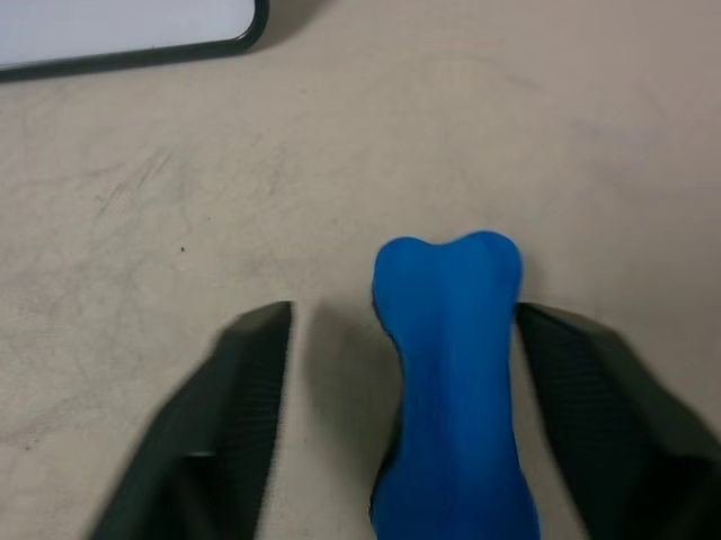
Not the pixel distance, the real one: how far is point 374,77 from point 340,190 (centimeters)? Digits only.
4.6
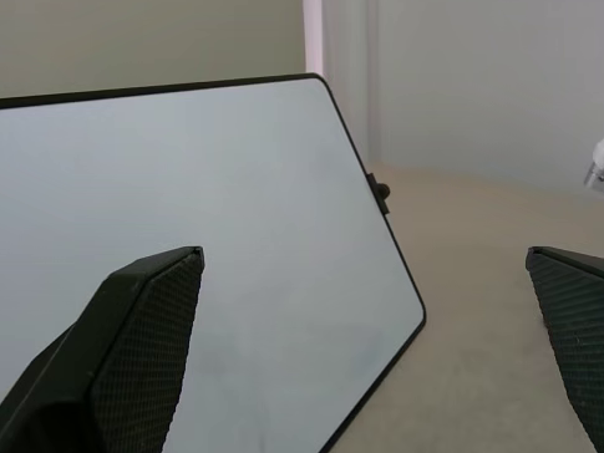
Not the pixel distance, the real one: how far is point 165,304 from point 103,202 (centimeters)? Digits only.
14.0
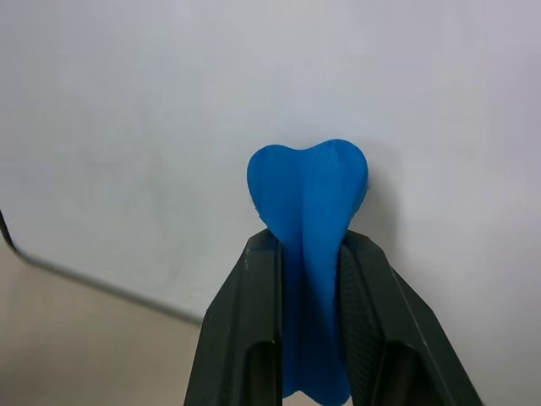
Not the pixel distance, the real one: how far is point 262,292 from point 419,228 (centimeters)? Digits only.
7.1
